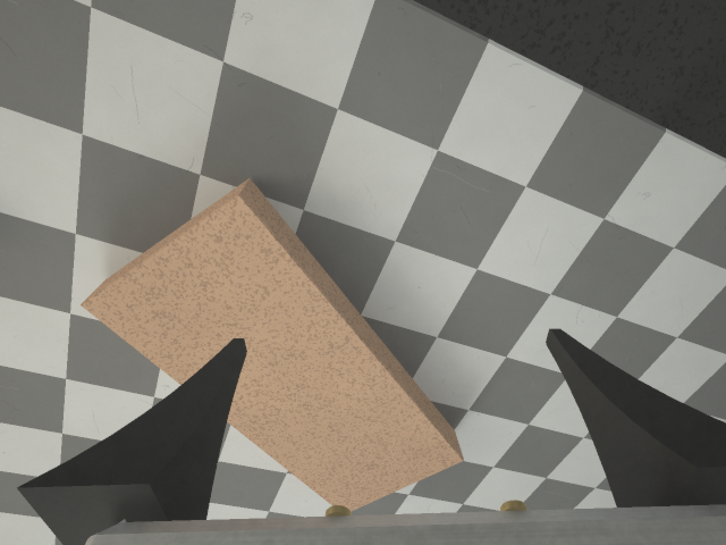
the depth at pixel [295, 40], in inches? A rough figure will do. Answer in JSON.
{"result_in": 8}
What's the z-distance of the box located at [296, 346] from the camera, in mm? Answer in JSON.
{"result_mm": 245}
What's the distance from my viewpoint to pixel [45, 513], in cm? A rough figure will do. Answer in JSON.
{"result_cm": 9}
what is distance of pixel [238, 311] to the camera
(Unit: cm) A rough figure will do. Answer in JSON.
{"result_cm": 23}
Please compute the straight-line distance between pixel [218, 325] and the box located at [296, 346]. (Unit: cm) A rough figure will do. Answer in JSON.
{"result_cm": 5}
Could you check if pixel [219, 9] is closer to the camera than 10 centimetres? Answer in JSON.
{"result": false}
